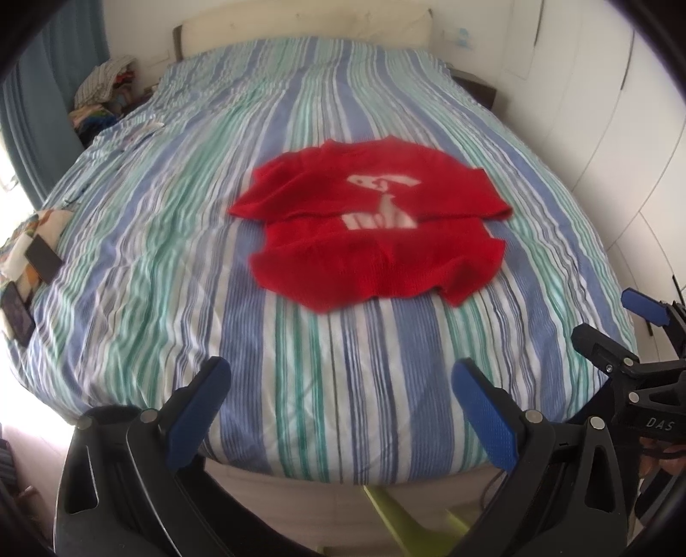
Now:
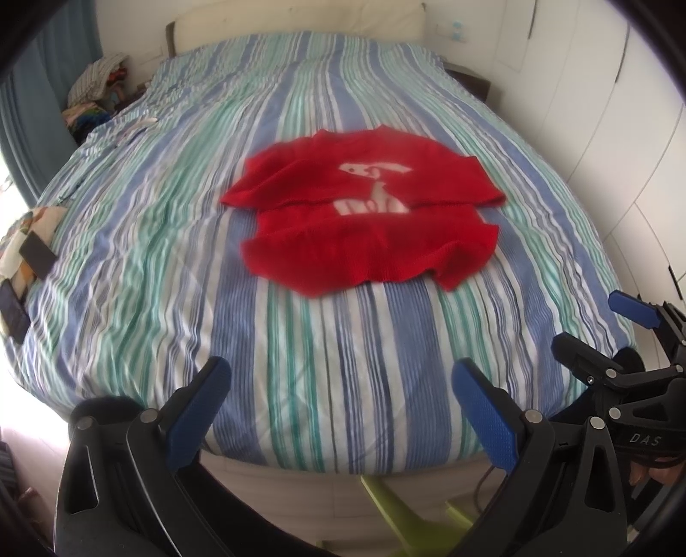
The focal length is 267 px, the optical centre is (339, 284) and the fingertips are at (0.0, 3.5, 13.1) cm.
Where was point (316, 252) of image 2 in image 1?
[324, 266]
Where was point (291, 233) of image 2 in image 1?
[299, 247]
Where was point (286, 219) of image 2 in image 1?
[294, 232]
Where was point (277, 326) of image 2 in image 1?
[285, 340]
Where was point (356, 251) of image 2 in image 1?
[364, 266]
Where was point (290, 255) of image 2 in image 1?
[298, 269]
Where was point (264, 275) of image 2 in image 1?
[272, 289]
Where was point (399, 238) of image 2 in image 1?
[407, 253]
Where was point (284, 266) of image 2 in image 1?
[293, 280]
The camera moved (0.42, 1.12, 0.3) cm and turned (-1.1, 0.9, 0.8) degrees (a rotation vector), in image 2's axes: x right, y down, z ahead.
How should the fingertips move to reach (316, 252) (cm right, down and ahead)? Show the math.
In image 1: (324, 266)
Lens distortion: small
Without the rotation = (324, 266) rotated by (1.1, -0.9, -0.8) degrees = (319, 261)
Disparity in y = 261 - 252 = 9 px, too small to triangulate
Depth by eye ≈ 31.3 cm
Right of the camera = (x - centre x) × depth / focal length = (316 - 339) × 31.3 / 267 = -2.7 cm
Down from the camera = (y - centre y) × depth / focal length = (252 - 284) × 31.3 / 267 = -3.8 cm
From the fingertips = (right, down, depth) - fingertips = (-2.7, -3.8, 31.3) - (0.0, 3.5, 13.1) = (-2.7, -7.3, 18.2) cm
If I closed now, would that point be between the fingertips? no
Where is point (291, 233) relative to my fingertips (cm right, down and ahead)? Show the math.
In image 1: (299, 247)
Lens distortion: small
Without the rotation = (299, 247) rotated by (1.1, -0.9, -0.8) degrees = (294, 242)
Disparity in y = 242 - 233 = 9 px, too small to triangulate
Depth by eye ≈ 31.3 cm
Right of the camera ≈ -5.8 cm
Down from the camera ≈ -6.1 cm
From the fingertips = (right, down, depth) - fingertips = (-5.8, -6.1, 31.3) - (0.0, 3.5, 13.1) = (-5.8, -9.6, 18.2) cm
If I closed now, would that point be between the fingertips? no
